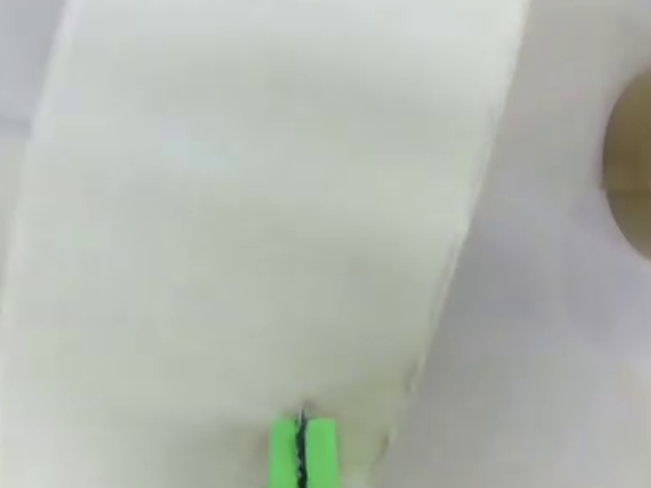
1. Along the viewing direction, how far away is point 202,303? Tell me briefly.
From the lens, point 202,303 is about 6.6 in away.
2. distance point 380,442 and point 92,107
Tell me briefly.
From point 380,442 to point 92,107 it is 5.2 in.
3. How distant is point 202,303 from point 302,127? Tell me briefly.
The distance separating point 302,127 and point 202,303 is roughly 2.3 in.
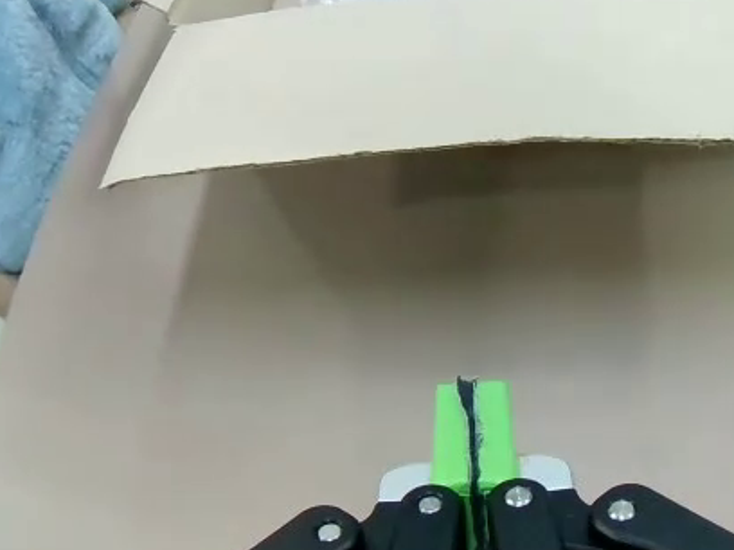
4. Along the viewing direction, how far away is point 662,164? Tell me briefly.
From the lens, point 662,164 is about 14.1 in away.
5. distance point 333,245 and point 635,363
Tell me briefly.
From point 333,245 to point 635,363 it is 7.2 in.
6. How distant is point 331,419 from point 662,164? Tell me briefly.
The distance separating point 662,164 and point 331,419 is roughly 9.5 in.
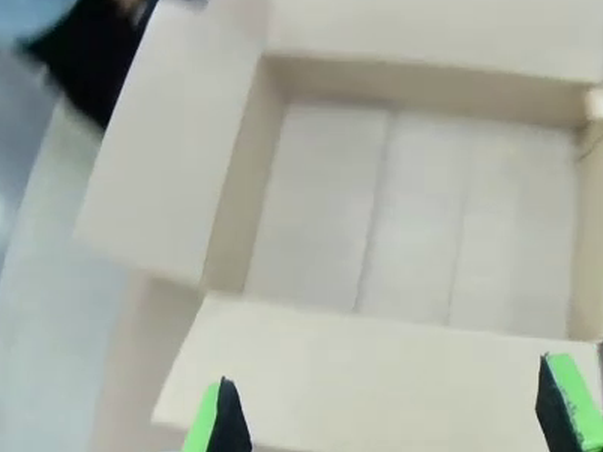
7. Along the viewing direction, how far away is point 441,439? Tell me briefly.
From the lens, point 441,439 is about 13.9 in away.
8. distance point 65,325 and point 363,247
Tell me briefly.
From point 65,325 to point 363,247 it is 53.2 in.
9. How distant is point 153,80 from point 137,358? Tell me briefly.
The distance separating point 137,358 and point 153,80 is roughly 12.1 in.
